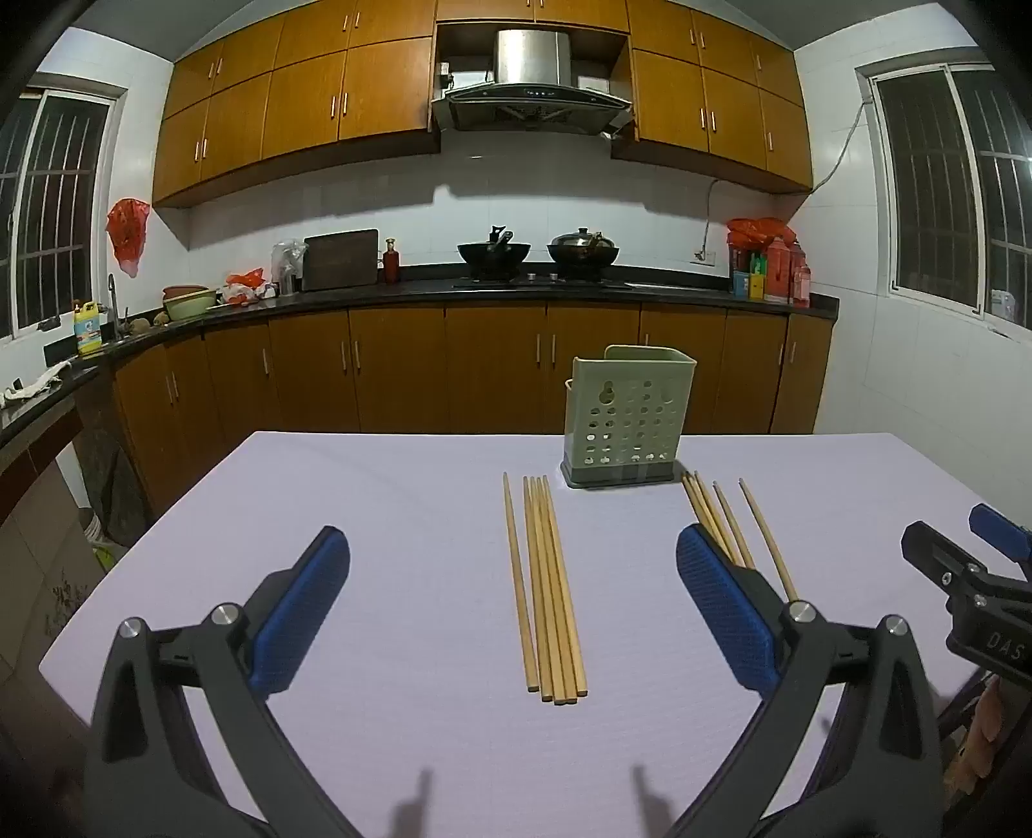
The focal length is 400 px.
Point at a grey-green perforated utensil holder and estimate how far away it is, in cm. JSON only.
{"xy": [625, 399], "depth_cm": 40.0}
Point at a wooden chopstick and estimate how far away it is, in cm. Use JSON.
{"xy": [510, 519], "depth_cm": 38.1}
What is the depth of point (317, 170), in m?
1.655
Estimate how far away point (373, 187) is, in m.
1.734
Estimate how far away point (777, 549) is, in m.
0.314
